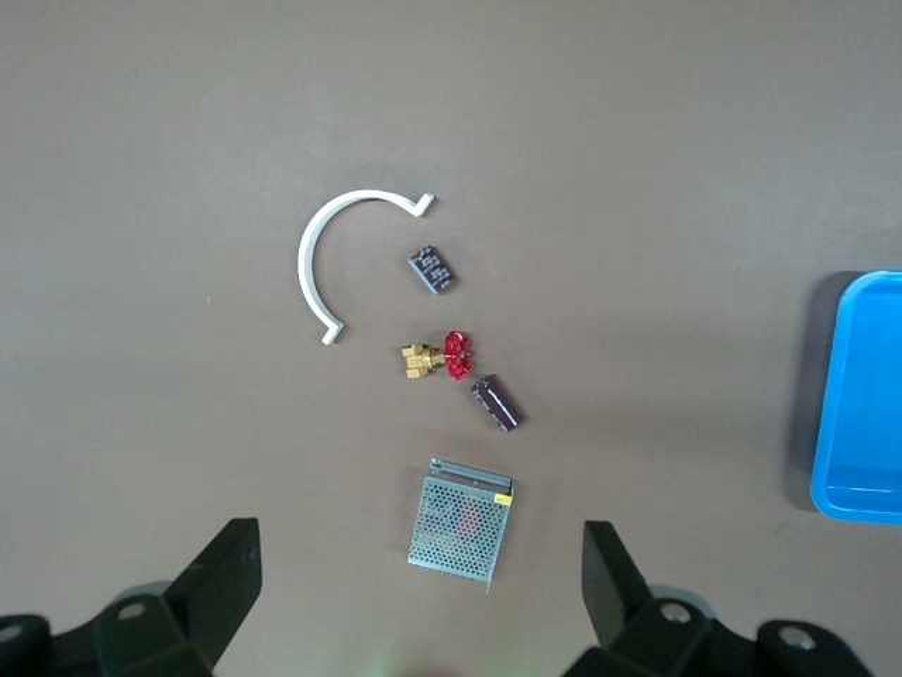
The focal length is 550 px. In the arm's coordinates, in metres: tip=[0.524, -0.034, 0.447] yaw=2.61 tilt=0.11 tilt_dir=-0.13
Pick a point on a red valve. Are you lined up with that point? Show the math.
Red valve: pixel (458, 353)
Going straight down, the gripper lands at: (486, 347)
Gap right in the picture ≈ -0.027 m
Gap up in the picture ≈ -0.001 m
Picture right, in the arm's axes = (cos(yaw), sin(yaw)) = (cos(2.61), sin(2.61)) = (-0.862, 0.507)
Picture up, in the arm's axes = (-sin(yaw), cos(yaw)) = (-0.507, -0.862)
Move = gap right · picture right + gap up · picture up = -0.027 · (-0.862, 0.507) + (-0.001) · (-0.507, -0.862) = (0.024, -0.013) m
Target = tip + move = (0.524, -0.034) + (0.024, -0.013) = (0.548, -0.047) m
Distance to move = √(0.024² + (-0.013)²) = 0.027 m
Lined up (within 0.02 m)? 0.027 ≥ 0.02, so no
